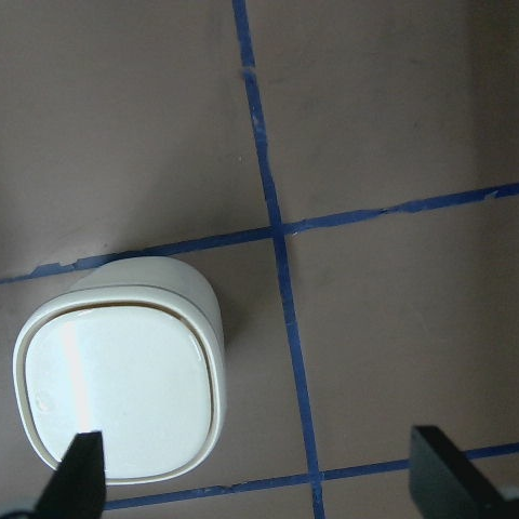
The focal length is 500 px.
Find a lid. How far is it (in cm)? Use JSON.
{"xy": [121, 372], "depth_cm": 30.6}
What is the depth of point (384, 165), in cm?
41.1
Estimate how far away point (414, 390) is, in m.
0.451
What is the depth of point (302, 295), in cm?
43.6
